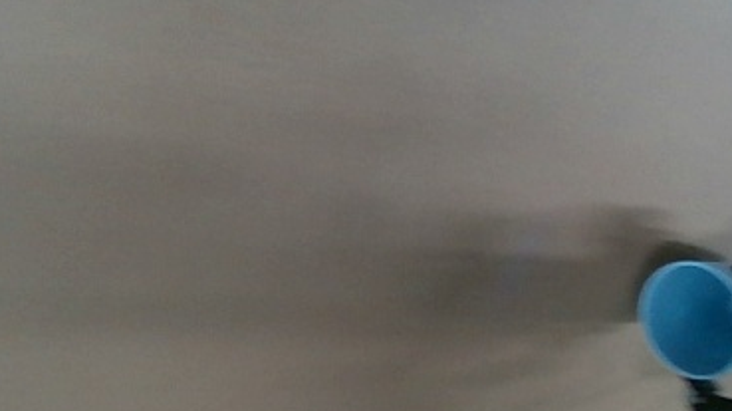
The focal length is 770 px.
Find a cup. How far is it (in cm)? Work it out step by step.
Pixel: (707, 322)
Opposite edges: (709, 263), (709, 378)
Apparent span = 378 − 263 = 115 px
Actual span ≈ 7.6 cm
Distance = focal length × actual span / apparent span = 770 × 7.6 / 115 = 50.9 cm
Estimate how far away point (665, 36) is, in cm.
46.5
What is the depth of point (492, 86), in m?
0.435
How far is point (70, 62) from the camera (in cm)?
34.3
